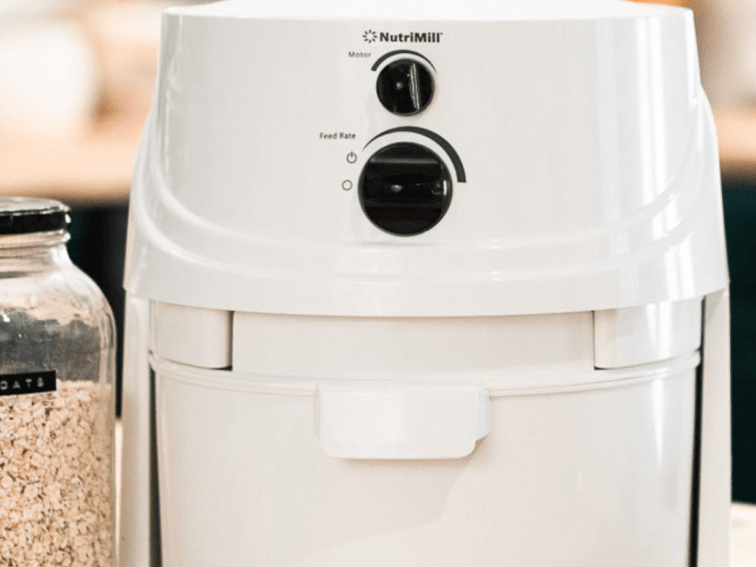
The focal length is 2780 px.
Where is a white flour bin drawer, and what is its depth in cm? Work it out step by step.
Position in the image: (425, 515)
Endpoints: (162, 515), (689, 510)
Size in the image = √((689 - 162)² + (515 - 510)²) = 527 px
Real size ≈ 21.3 cm
Depth = focal length × real size / size in the image = 2780 × 21.3 / 527 = 112.4 cm
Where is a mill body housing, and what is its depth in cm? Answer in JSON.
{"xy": [425, 349], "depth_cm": 111.0}
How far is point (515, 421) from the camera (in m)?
1.117
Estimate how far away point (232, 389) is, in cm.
113.4
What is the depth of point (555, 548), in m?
1.129
